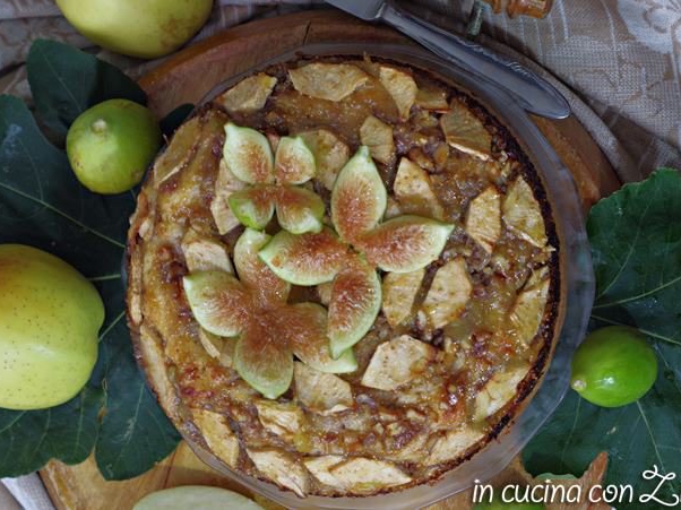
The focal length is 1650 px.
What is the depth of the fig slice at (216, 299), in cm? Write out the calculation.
Endpoints: (185, 298), (250, 298)
Actual size ≈ 3.4 cm
Size in pixels = 250 - 185 = 65 px
Depth = focal length * actual size / size in pixels = 1650 * 3.4 / 65 = 86.3 cm
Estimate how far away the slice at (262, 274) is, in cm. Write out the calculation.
Endpoints: (245, 228), (277, 305)
Actual size ≈ 4.3 cm
Size in pixels = sqrt((277 - 245)^2 + (305 - 228)^2) = 83 px
Depth = focal length * actual size / size in pixels = 1650 * 4.3 / 83 = 85.5 cm
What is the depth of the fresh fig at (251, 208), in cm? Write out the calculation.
Endpoints: (229, 207), (275, 207)
Actual size ≈ 2.4 cm
Size in pixels = 275 - 229 = 46 px
Depth = focal length * actual size / size in pixels = 1650 * 2.4 / 46 = 86.1 cm
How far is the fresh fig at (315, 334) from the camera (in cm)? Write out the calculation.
Endpoints: (294, 304), (342, 374)
Actual size ≈ 4.5 cm
Size in pixels = sqrt((342 - 294)^2 + (374 - 304)^2) = 85 px
Depth = focal length * actual size / size in pixels = 1650 * 4.5 / 85 = 87.4 cm
